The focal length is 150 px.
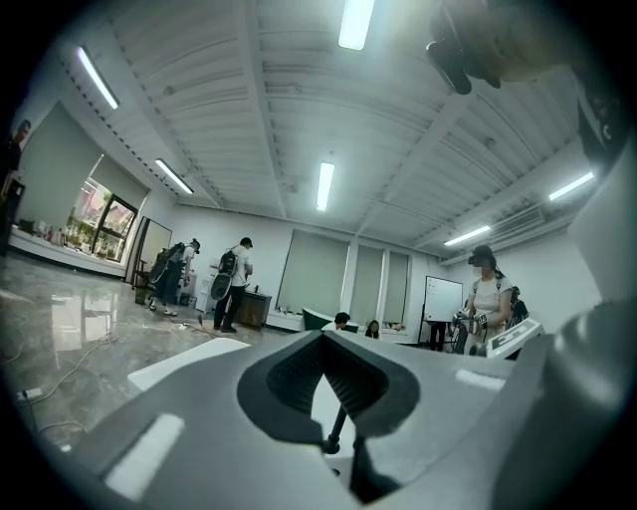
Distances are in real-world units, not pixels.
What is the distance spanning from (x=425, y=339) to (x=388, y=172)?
4.462 metres

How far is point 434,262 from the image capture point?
4.255 metres

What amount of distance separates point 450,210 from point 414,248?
1.707 meters

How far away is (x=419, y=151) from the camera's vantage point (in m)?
1.489

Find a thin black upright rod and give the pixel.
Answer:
(336, 430)

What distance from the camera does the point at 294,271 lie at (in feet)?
12.651

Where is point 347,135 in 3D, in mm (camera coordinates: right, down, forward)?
(362, -1540, 1640)

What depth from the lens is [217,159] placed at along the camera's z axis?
2.230 meters

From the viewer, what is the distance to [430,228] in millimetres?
3286

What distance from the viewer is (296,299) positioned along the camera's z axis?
3711mm

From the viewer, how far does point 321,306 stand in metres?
3.754

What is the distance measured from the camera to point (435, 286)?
2.754 metres

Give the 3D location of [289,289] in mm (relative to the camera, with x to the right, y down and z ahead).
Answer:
(-792, 903, 3744)

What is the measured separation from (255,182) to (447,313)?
5054 millimetres

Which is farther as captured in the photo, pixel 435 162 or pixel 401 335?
pixel 401 335

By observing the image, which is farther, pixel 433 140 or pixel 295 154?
pixel 295 154

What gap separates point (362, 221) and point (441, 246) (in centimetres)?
274.1

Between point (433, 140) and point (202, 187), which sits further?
point (202, 187)
